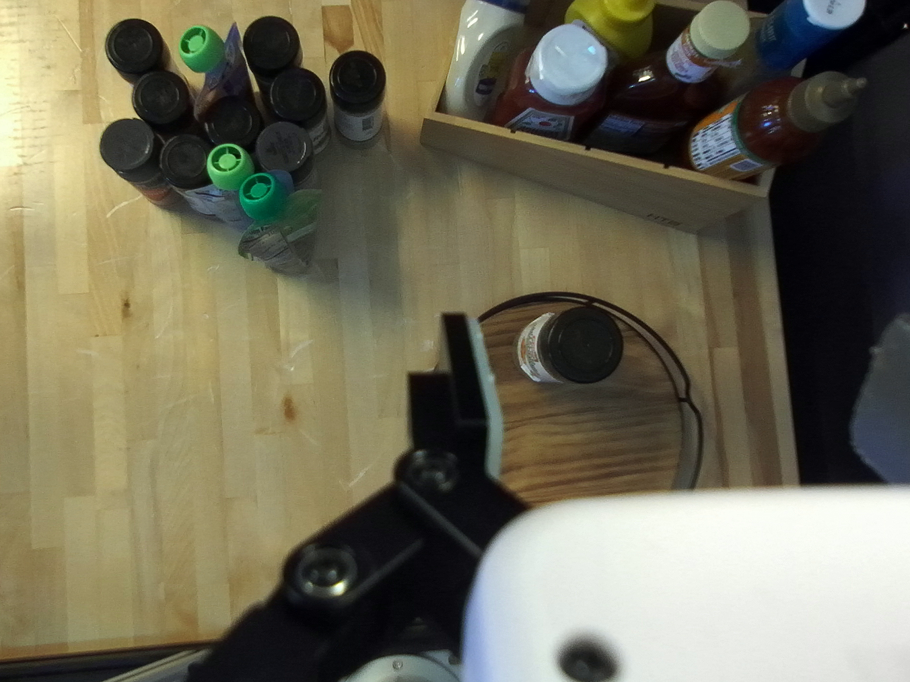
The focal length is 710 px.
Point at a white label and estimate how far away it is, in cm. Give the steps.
Location: (535, 122)
Edges: (513, 118), (572, 129)
Apparent size = √((572 - 513)² + (129 - 118)²) = 60 px
True size ≈ 4.8 cm
Depth = focal length × true size / apparent size = 710 × 4.8 / 60 = 56.8 cm
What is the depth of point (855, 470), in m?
0.780
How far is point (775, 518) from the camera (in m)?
0.077
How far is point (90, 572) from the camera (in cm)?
62.0
